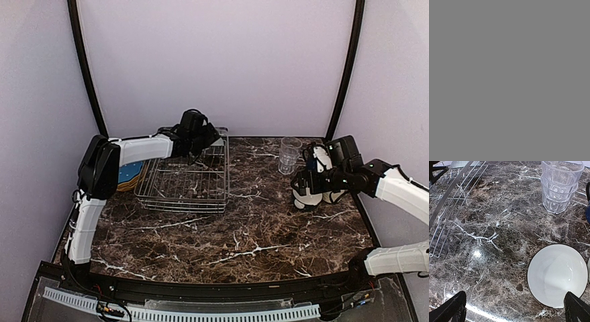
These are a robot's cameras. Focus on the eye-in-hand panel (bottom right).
the white bowl at (557, 275) depth from viewpoint	176 mm
pixel (561, 300) depth from viewpoint	161 mm
pixel (544, 222) depth from viewpoint	276 mm
pixel (453, 204) depth from viewpoint	366 mm
pixel (446, 238) depth from viewpoint	321 mm
